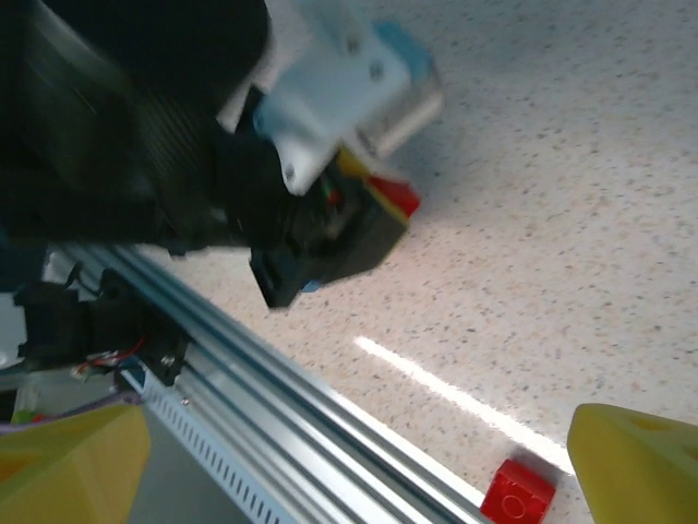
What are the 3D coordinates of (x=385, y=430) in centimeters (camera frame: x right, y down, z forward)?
(2.7, 12.5, 32.5)

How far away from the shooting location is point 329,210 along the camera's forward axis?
18.9 centimetres

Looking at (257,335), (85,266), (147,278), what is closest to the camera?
(257,335)

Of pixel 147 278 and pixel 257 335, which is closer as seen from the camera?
pixel 257 335

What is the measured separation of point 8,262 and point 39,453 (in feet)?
2.574

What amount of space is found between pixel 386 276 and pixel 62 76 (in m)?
0.258

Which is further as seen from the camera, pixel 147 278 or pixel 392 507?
pixel 147 278

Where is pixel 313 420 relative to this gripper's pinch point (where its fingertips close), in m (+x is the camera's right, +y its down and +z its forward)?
(-0.033, 0.098, 0.274)

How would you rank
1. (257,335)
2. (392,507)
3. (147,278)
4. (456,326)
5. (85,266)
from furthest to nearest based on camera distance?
(85,266) > (147,278) > (257,335) > (392,507) > (456,326)

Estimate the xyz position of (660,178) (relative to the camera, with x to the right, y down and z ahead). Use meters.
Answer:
(0.166, -0.047, 0.226)

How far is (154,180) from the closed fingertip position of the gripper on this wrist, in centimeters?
8.7

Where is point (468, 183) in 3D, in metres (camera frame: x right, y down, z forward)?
(0.080, -0.056, 0.288)

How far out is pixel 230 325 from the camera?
431 millimetres

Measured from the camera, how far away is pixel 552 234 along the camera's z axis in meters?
0.257

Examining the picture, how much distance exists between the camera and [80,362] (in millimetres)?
447

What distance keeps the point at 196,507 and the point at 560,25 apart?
0.543 metres

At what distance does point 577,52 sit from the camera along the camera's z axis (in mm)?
250

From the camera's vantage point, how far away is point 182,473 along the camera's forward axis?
1.565 ft

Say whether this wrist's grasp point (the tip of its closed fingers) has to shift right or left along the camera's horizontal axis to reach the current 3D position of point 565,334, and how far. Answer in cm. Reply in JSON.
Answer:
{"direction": "right", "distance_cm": 12.7}

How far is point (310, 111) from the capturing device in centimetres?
17.2

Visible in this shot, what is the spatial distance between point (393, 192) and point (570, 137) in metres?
0.110

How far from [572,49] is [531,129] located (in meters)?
0.049

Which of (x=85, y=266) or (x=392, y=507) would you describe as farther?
(x=85, y=266)

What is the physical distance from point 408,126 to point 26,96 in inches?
5.31

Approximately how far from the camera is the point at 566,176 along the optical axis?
253 millimetres

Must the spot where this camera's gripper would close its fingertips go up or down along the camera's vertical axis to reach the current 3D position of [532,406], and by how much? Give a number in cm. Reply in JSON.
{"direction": "down", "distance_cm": 5.2}

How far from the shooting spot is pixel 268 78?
1.313 ft
